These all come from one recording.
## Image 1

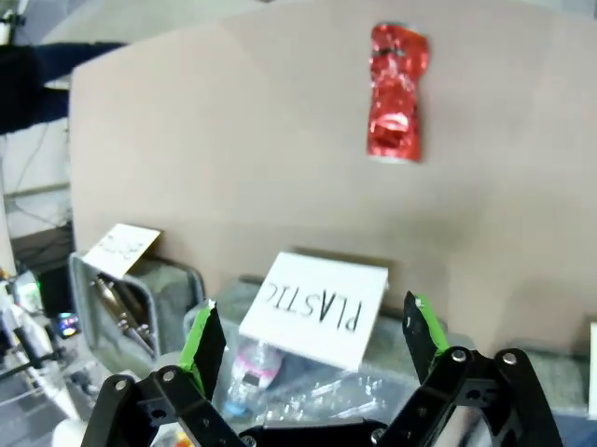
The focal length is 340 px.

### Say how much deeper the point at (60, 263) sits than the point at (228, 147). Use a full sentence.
Behind the point at (228, 147), at a greater camera distance, sits the point at (60, 263), by 988 millimetres.

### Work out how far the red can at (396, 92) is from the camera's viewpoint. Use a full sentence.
The red can at (396, 92) is at a depth of 271 millimetres.

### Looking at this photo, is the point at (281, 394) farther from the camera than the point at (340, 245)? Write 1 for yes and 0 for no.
1

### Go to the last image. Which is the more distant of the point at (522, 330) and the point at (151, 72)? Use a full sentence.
Of the point at (522, 330) and the point at (151, 72), the one farther from the camera is the point at (151, 72).

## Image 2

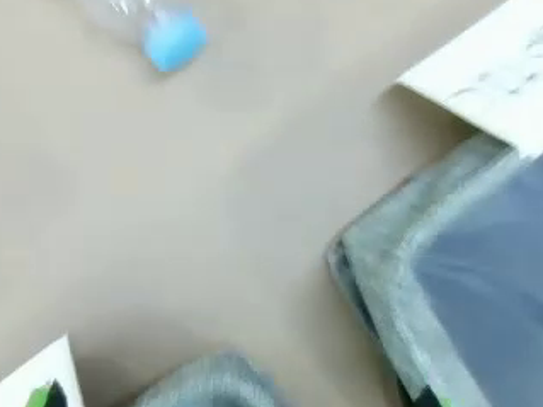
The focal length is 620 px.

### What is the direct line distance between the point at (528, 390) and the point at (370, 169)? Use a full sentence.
The point at (528, 390) and the point at (370, 169) sit about 169 millimetres from each other.

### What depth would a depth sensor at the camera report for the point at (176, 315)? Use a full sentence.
Seen from the camera, the point at (176, 315) lies at a depth of 335 millimetres.

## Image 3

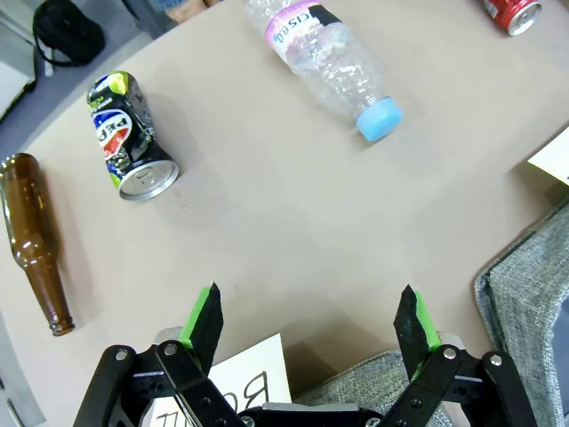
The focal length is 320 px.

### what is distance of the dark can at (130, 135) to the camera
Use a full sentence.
From where the picture was taken, the dark can at (130, 135) is about 225 millimetres away.

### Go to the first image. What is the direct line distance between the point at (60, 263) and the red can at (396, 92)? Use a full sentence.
The straight-line distance between the point at (60, 263) and the red can at (396, 92) is 1730 millimetres.

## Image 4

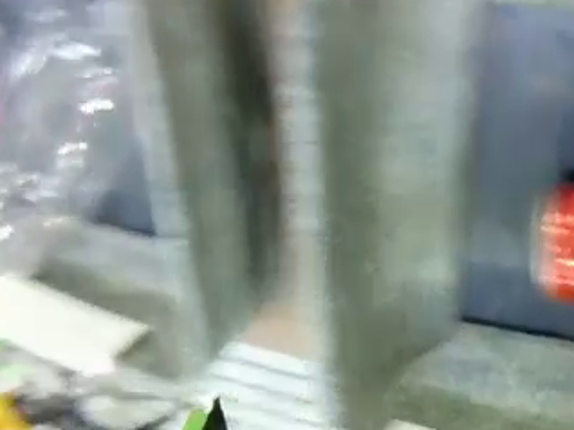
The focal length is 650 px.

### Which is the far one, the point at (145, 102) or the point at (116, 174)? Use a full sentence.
Out of the point at (145, 102) and the point at (116, 174), the one further from the camera is the point at (116, 174).

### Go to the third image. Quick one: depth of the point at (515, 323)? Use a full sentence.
The camera sees the point at (515, 323) at a depth of 159 millimetres.

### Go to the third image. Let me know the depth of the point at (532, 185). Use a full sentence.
From the lens, the point at (532, 185) is about 216 millimetres away.

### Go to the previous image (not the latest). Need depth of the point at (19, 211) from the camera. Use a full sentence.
Seen from the camera, the point at (19, 211) lies at a depth of 243 millimetres.

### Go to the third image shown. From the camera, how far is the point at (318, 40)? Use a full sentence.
The estimated depth of the point at (318, 40) from the camera is 208 millimetres.

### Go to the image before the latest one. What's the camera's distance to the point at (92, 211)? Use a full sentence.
Along the camera's viewing axis, the point at (92, 211) is 278 millimetres out.

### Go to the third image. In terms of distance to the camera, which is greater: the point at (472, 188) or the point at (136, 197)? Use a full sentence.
Ranking the point at (472, 188) and the point at (136, 197) by depth, the farther comes out as the point at (136, 197).

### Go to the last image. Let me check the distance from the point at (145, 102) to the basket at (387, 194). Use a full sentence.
The basket at (387, 194) lies at a distance from the point at (145, 102) of about 113 millimetres.

